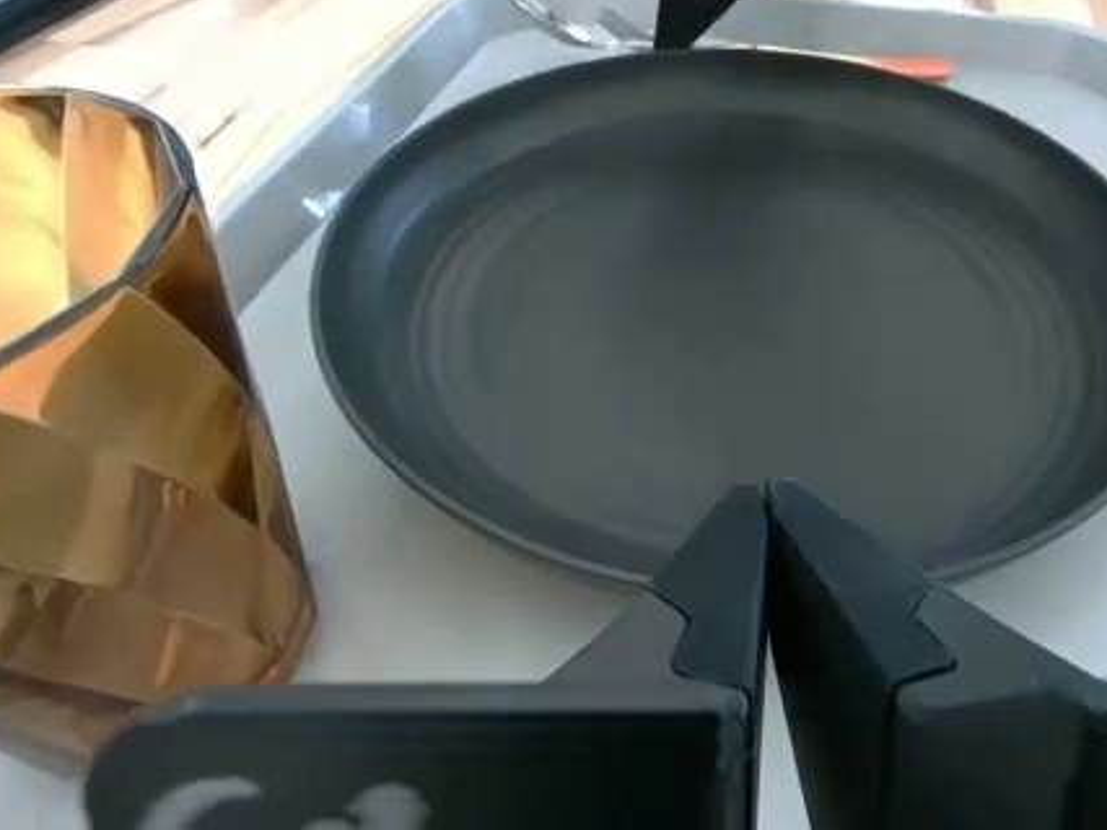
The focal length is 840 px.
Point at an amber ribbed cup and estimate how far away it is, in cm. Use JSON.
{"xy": [79, 582], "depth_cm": 12.9}
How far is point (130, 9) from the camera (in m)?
0.453
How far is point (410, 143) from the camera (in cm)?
28.2
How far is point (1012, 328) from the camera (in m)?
0.266
